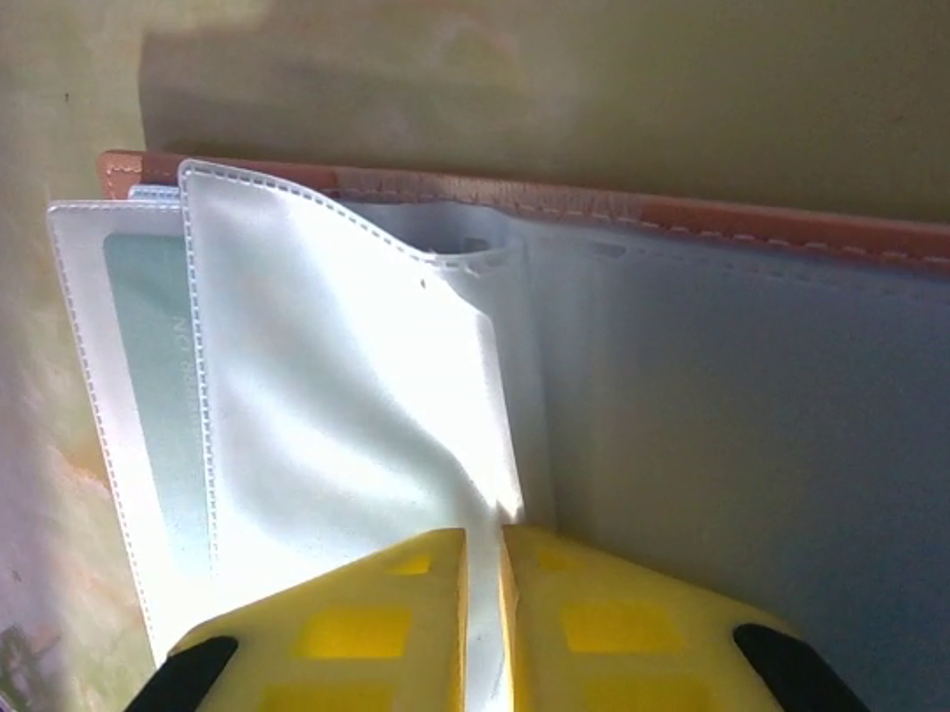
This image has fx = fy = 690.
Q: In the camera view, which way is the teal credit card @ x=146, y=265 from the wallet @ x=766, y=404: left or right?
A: Left.
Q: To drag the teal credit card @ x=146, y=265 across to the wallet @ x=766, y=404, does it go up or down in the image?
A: Down.
